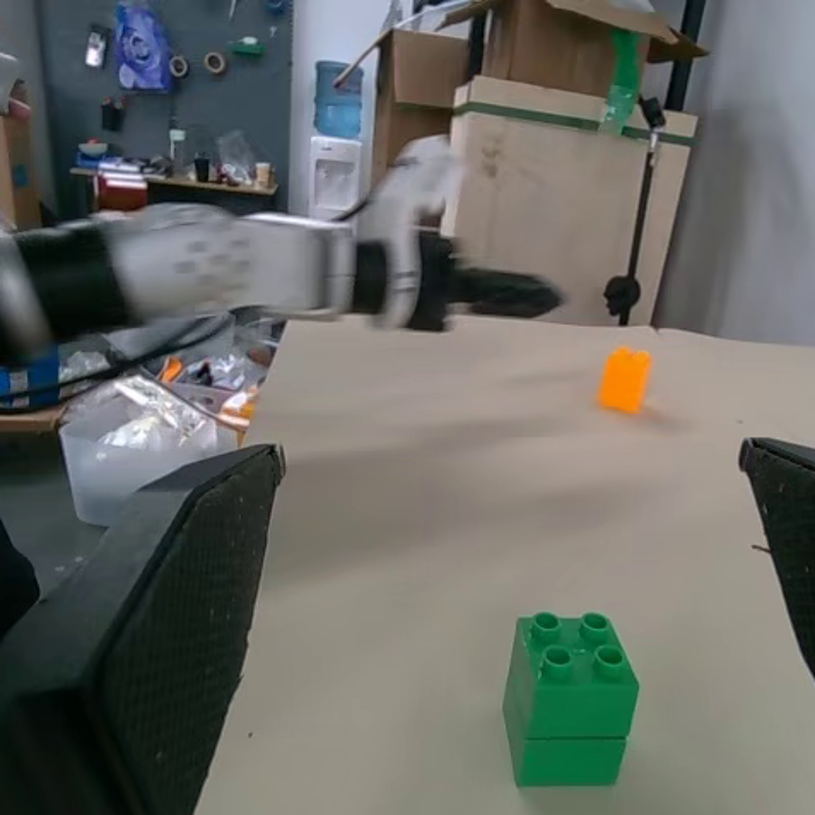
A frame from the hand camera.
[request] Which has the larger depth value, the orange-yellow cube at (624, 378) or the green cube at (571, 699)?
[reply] That's the orange-yellow cube.
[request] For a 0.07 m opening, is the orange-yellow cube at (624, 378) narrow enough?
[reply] yes
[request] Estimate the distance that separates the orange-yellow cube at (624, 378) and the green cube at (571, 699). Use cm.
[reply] Around 36 cm.
